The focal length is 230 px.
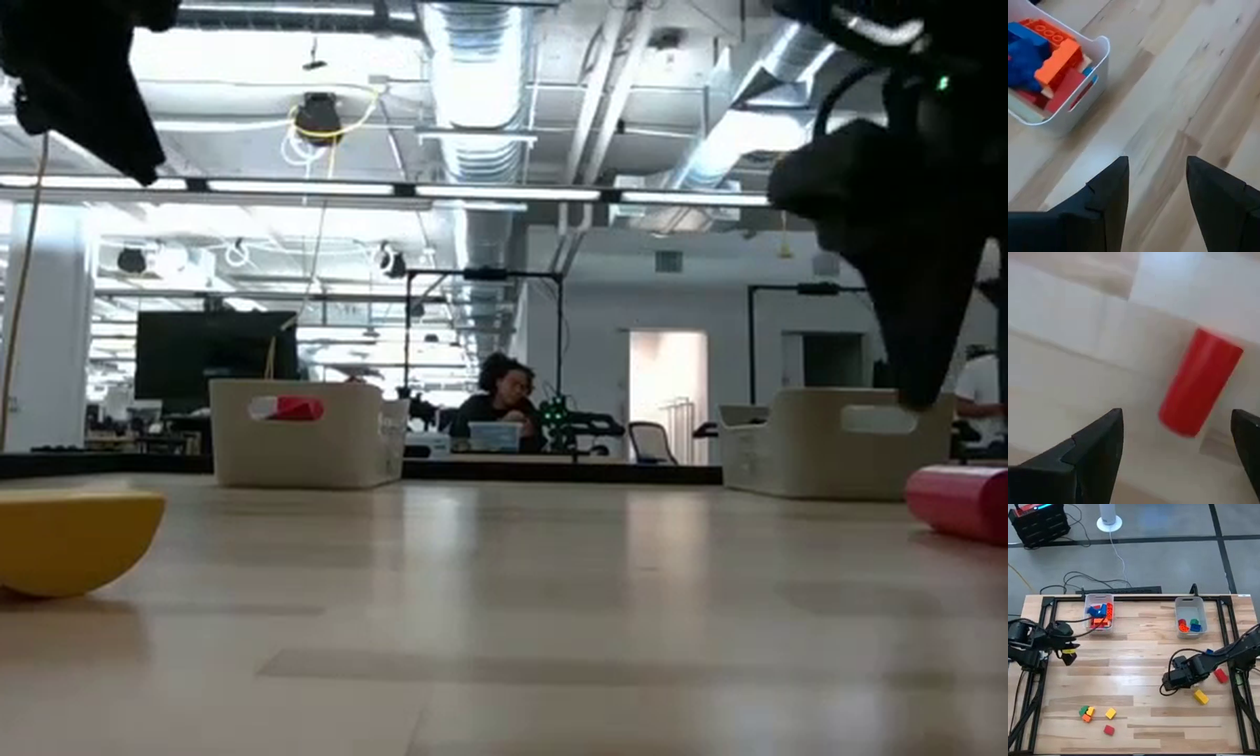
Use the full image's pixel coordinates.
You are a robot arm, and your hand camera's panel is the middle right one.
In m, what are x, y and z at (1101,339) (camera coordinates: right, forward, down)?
(-0.022, 0.159, -0.026)

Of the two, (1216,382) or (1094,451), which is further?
(1216,382)

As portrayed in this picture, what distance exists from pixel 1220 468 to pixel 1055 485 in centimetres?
15.1

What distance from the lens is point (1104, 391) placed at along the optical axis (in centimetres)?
17.0

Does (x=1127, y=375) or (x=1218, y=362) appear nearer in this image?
(x=1218, y=362)

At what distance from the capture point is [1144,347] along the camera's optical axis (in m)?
0.154

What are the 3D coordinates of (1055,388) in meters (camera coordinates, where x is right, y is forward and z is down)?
(-0.058, 0.178, 0.008)

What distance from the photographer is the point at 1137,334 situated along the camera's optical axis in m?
0.152

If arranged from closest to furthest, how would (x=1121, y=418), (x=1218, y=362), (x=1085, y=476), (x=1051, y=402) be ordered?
(x=1085, y=476), (x=1121, y=418), (x=1218, y=362), (x=1051, y=402)

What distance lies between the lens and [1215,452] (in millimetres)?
166

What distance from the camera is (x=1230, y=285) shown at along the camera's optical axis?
13.1 cm

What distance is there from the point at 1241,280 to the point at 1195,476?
14.6cm

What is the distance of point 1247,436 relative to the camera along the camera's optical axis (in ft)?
0.281

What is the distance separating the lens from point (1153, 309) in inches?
5.72

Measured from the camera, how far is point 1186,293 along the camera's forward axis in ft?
0.453

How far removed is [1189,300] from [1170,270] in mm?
22

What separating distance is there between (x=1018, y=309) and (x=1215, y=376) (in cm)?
14.0
